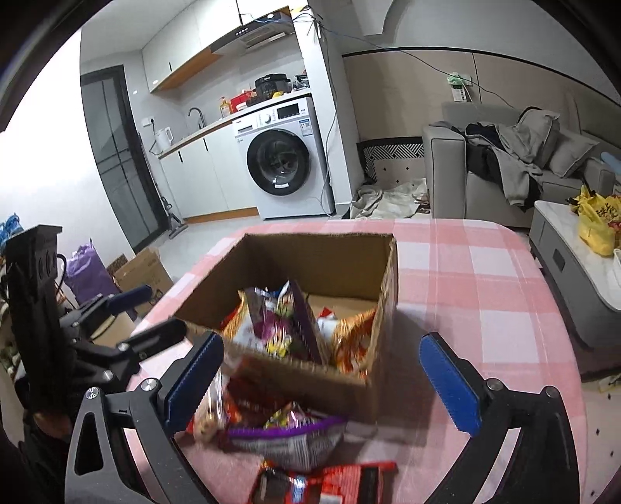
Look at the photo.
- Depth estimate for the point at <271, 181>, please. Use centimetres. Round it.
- Roughly 180 cm
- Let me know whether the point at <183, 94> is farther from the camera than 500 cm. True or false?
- False
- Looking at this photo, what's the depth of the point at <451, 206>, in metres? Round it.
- Roughly 1.31 m
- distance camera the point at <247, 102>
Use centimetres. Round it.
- Roughly 173 cm
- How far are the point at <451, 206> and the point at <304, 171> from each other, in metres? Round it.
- Roughly 1.06 m
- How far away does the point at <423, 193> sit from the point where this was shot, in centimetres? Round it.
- Roughly 185 cm
